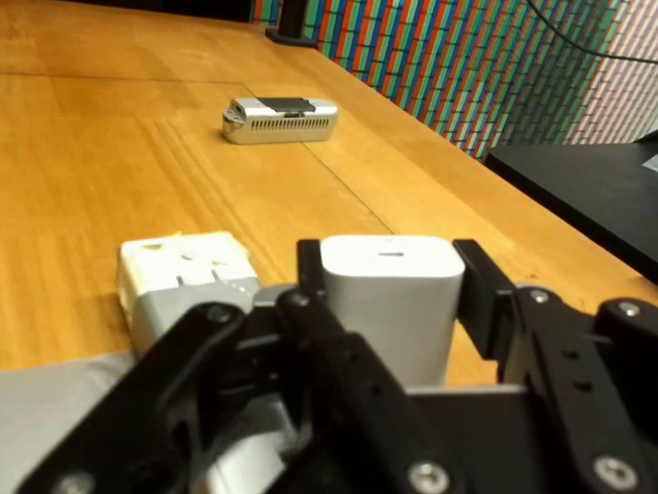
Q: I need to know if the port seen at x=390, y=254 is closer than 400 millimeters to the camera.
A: Yep
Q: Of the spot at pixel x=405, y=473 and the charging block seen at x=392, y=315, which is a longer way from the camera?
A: The charging block seen at x=392, y=315
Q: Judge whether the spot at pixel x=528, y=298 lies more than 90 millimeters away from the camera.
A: Yep
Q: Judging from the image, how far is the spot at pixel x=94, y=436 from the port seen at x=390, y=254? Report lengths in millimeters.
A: Approx. 97 millimeters
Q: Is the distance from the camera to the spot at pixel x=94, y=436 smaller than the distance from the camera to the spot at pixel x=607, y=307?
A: Yep
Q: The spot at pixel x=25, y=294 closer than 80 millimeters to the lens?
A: Nope
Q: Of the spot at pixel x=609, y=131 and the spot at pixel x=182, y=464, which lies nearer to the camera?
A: The spot at pixel x=182, y=464
